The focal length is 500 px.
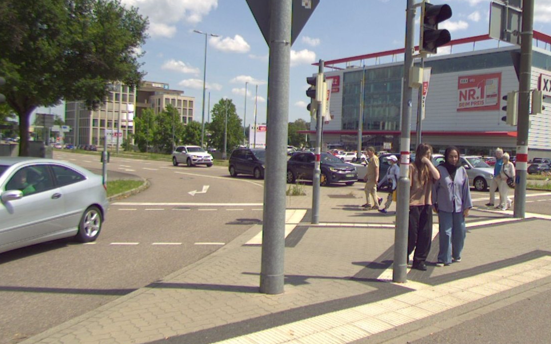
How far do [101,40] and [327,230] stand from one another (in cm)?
1980

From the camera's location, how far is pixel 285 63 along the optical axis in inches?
205

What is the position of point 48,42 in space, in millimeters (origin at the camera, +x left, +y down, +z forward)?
(10558, -5886, 24503)

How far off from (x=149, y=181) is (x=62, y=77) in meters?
7.31

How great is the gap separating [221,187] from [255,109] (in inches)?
2167

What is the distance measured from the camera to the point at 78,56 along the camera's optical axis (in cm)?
2589

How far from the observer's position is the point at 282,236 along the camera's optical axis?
907cm

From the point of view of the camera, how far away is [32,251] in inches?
311

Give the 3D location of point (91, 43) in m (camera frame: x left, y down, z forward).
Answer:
(8.60, -5.89, 24.48)

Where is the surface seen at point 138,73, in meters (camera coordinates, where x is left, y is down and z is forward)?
(7.90, -5.53, 29.86)

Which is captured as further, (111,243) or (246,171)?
(246,171)

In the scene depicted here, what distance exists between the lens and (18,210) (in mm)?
7214

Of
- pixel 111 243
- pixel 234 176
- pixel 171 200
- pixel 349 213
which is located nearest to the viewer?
pixel 111 243

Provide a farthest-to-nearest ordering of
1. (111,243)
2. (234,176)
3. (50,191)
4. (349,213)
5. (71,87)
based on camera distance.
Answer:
1. (234,176)
2. (71,87)
3. (349,213)
4. (111,243)
5. (50,191)

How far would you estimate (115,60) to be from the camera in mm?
27721

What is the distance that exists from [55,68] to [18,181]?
19691 mm

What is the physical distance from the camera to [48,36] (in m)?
24.6

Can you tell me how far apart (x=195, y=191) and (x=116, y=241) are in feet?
32.2

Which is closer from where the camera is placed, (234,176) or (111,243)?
(111,243)

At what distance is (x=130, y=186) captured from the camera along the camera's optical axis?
19018 millimetres

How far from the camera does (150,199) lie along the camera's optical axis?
624 inches

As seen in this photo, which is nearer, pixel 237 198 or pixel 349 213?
pixel 349 213

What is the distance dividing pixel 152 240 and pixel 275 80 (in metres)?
4.58
